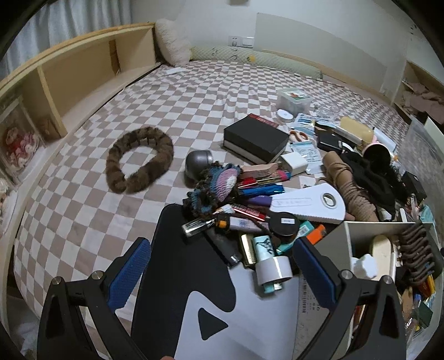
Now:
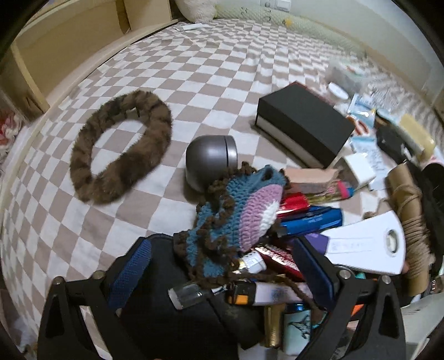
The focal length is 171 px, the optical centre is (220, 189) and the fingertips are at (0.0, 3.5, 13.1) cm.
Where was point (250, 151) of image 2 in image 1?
[220, 160]
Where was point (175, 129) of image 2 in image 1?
[175, 151]
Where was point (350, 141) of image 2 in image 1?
[290, 147]
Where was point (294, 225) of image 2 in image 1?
[248, 191]
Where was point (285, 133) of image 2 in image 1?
[242, 147]
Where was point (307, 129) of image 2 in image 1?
[253, 143]
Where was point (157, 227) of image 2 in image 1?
[171, 200]
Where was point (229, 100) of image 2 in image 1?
[206, 132]
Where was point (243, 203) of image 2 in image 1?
[217, 176]
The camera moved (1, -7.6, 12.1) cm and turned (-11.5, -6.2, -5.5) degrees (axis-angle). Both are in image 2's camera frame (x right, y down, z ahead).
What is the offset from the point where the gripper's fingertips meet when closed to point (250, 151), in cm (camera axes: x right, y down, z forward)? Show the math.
In image 1: (220, 160)
Lens distortion: small
Corrected for the turn = (220, 160) rotated by (11.5, 6.2, 5.5) degrees = (244, 124)
Disparity in y = 124 - 151 = -27 px
Pixels from centre = 124 - 189 = -65 px
Depth = (focal length * move down - pixels from centre * move ahead) / disparity = (171 * (-7.6) - (-65) * 12.1) / (-27) = (-1299.6 - (-786.5)) / (-27) = -513.1 / (-27) = 19.0 cm
Right of the camera = (x - centre x) * depth / focal length = (250 - 220) * 19.0 / 171 = 3.3 cm
Down from the camera = (y - centre y) * depth / focal length = (151 - 189) * 19.0 / 171 = -4.2 cm
Offset = (right, down, depth) - fingertips = (3.3, -4.2, 19.0) - (0.0, 3.5, 13.1) = (3.3, -7.7, 5.9) cm
Between the fingers? no
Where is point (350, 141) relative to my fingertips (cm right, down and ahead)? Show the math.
In image 1: (290, 147)
Lens distortion: too large to triangulate
Depth by eye ≈ 20.8 cm
Right of the camera ≈ 20.8 cm
Down from the camera ≈ -7.7 cm
Offset = (right, down, depth) - fingertips = (20.8, -7.7, 20.8) - (0.0, 3.5, 13.1) = (20.8, -11.2, 7.7) cm
Between the fingers? no
